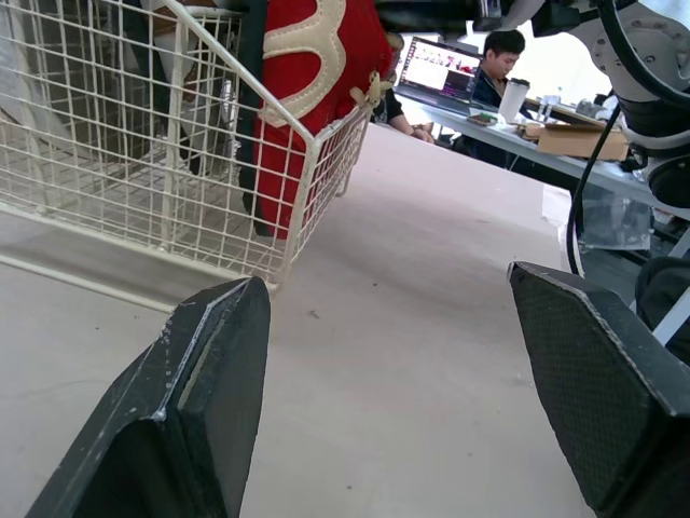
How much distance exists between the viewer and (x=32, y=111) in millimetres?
195

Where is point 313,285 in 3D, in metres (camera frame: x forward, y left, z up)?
(0.271, 0.022, -0.018)

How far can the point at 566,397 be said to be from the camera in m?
0.07

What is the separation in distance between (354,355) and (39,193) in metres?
0.18

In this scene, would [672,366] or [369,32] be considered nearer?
[672,366]

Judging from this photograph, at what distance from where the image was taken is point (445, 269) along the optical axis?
34.1cm

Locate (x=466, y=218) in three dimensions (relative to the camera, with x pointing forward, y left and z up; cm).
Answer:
(46.1, -12.9, 4.1)

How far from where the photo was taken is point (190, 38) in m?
0.17

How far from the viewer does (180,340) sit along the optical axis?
66 mm

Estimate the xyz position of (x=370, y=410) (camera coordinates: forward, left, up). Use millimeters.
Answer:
(192, -10, -69)

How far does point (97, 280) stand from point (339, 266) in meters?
0.15

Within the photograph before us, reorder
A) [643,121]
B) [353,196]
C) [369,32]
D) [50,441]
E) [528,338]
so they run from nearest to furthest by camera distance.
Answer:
[528,338] → [50,441] → [369,32] → [643,121] → [353,196]

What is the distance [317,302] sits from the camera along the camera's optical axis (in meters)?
0.26

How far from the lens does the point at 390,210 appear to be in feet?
1.40

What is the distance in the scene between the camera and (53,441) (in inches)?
5.65

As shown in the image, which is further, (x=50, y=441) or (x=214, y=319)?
(x=50, y=441)

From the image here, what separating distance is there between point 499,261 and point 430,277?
9.4 centimetres

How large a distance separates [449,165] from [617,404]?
606 millimetres

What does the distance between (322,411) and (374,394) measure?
0.03 m

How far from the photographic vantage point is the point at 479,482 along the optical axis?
171 millimetres

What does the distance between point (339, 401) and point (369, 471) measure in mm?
35

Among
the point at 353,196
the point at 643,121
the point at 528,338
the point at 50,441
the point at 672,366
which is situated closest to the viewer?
the point at 672,366

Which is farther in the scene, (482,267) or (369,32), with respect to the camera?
(482,267)
